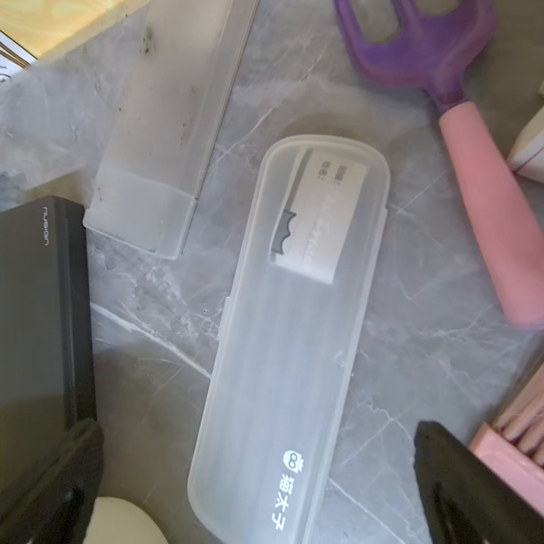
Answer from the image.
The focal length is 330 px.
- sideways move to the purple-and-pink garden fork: right 100 millimeters
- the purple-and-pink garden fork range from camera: 179 millimeters
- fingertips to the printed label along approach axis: 122 millimeters
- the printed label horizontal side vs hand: right
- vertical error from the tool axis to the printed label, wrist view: up 12 millimeters
